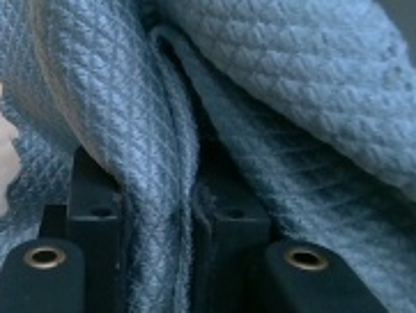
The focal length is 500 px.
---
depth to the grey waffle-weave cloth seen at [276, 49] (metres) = 0.082
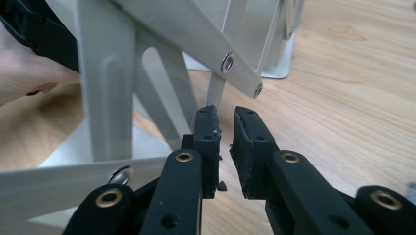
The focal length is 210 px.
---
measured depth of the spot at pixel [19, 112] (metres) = 0.237
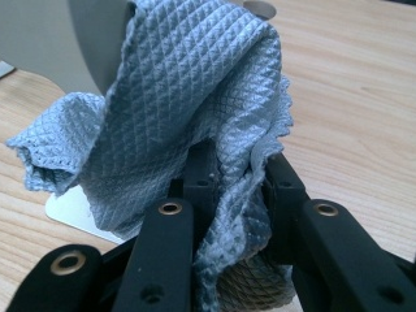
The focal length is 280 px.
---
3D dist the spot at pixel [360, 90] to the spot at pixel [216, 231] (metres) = 0.223
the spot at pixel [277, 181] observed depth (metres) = 0.082
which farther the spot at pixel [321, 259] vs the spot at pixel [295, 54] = spot at pixel [295, 54]
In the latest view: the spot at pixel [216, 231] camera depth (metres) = 0.077
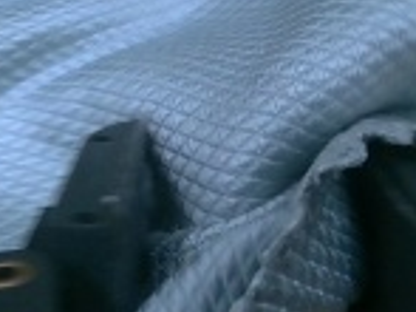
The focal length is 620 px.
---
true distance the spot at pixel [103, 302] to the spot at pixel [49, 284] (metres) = 0.008
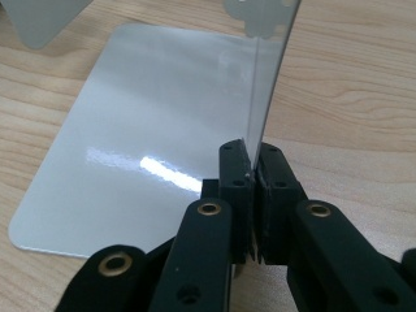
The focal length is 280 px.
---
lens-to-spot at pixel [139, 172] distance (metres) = 0.122
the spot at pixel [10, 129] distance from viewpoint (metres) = 0.136
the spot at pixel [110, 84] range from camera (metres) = 0.150
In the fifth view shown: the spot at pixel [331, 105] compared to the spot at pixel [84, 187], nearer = spot at pixel [84, 187]
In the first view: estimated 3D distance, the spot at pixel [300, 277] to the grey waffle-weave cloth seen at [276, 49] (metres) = 0.035
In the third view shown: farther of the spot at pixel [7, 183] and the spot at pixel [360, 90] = spot at pixel [360, 90]
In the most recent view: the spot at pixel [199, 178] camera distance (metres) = 0.120
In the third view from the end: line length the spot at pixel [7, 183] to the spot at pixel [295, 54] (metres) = 0.264
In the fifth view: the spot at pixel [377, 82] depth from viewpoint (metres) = 0.150
